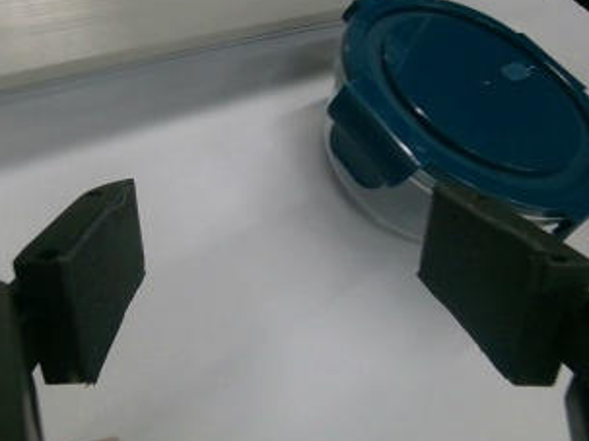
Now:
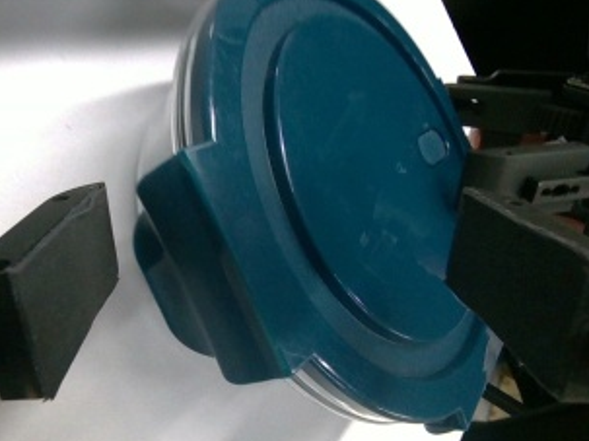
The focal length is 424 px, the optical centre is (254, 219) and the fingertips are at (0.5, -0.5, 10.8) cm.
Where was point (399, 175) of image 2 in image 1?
[485, 85]
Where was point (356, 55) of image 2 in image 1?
[440, 31]
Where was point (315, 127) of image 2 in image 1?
[417, 68]
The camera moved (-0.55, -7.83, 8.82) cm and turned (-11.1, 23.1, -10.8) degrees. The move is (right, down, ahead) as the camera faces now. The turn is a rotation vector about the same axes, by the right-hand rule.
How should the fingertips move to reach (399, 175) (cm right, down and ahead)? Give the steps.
Match in image 1: (485, 85)
Lens distortion: small
Corrected for the turn = (485, 85) rotated by (11.1, -23.1, 10.8) degrees = (330, 41)
Disparity in y = 41 - 175 = -134 px
Pixels from centre = 41 - 219 = -178 px
Depth = (focal length * move down - pixels from centre * move ahead) / disparity = (424 * (-7.83) - (-178) * 8.82) / (-134) = (-3319.92 - (-1569.96)) / (-134) = -1749.96 / (-134) = 13.1 cm
Right of the camera = (x - centre x) * depth / focal length = (399 - 254) * 13.1 / 424 = 4.5 cm
Down from the camera = (y - centre y) * depth / focal length = (175 - 219) * 13.1 / 424 = -1.4 cm
From the fingertips = (right, down, depth) - fingertips = (4.5, -1.4, 13.1) - (0.5, -0.5, 10.8) = (4.0, -0.9, 2.3) cm
Between the fingers? no
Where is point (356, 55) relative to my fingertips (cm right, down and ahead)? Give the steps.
Match in image 1: (440, 31)
Lens distortion: small
Corrected for the turn = (440, 31) rotated by (11.1, -23.1, 10.8) degrees = (306, -27)
Disparity in y = -27 - 55 = -82 px
Pixels from centre = -27 - 219 = -246 px
Depth = (focal length * move down - pixels from centre * move ahead) / disparity = (424 * (-7.83) - (-246) * 8.82) / (-82) = (-3319.92 - (-2169.72)) / (-82) = -1150.2 / (-82) = 14.0 cm
Right of the camera = (x - centre x) * depth / focal length = (356 - 254) * 14.0 / 424 = 3.4 cm
Down from the camera = (y - centre y) * depth / focal length = (55 - 219) * 14.0 / 424 = -5.4 cm
From the fingertips = (right, down, depth) - fingertips = (3.4, -5.4, 14.0) - (0.5, -0.5, 10.8) = (2.9, -4.9, 3.2) cm
Between the fingers? no
